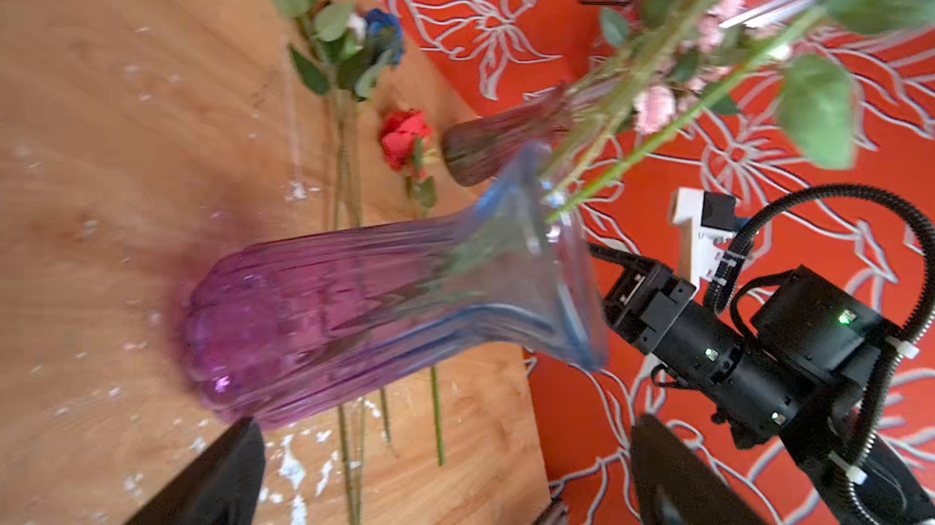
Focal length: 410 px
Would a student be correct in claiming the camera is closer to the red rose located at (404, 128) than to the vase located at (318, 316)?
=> No
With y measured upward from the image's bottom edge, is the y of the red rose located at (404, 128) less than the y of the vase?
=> No
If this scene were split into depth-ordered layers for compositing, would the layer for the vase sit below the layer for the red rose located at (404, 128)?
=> No
